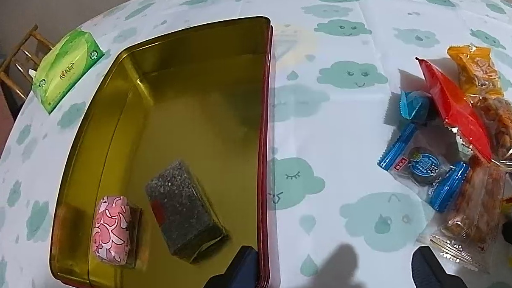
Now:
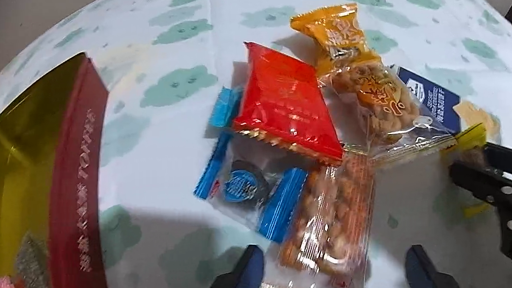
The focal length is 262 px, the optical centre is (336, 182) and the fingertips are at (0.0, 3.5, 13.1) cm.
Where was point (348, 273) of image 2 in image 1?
[487, 241]
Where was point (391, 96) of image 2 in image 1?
out of view
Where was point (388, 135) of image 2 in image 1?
out of view
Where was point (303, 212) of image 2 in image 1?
[463, 194]
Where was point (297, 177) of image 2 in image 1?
[462, 168]
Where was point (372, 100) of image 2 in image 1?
[509, 124]
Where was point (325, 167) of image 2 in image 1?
[479, 166]
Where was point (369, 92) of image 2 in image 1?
[507, 118]
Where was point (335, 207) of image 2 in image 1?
[483, 195]
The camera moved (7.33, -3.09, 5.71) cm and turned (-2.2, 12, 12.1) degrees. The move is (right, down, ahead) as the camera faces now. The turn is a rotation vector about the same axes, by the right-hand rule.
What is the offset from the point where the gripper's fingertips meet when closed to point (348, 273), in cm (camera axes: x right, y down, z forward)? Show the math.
In image 1: (487, 241)
Lens distortion: too large to triangulate
Depth ≈ 13.2 cm
Right of the camera ≈ 0.7 cm
Down from the camera ≈ 4.8 cm
Offset = (right, down, depth) − fingertips = (0.7, 4.8, 13.2) − (0.0, 3.5, 13.1) = (0.7, 1.3, 0.1) cm
Is that point where the fingertips would close? maybe
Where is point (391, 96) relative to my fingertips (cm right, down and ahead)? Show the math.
In image 1: out of view, so can't triangulate
Depth ≈ 15.7 cm
Right of the camera ≈ 3.5 cm
Down from the camera ≈ -5.4 cm
Offset = (right, down, depth) − fingertips = (3.5, -5.4, 15.7) − (0.0, 3.5, 13.1) = (3.5, -8.9, 2.6) cm
Is that point where the fingertips would close? no
